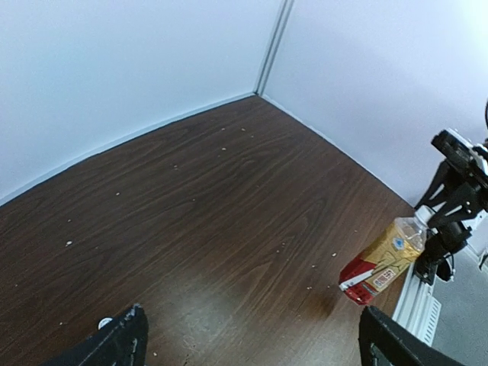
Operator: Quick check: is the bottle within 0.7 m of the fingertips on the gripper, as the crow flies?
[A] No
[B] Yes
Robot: B
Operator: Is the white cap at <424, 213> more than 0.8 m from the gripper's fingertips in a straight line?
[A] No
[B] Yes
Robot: A
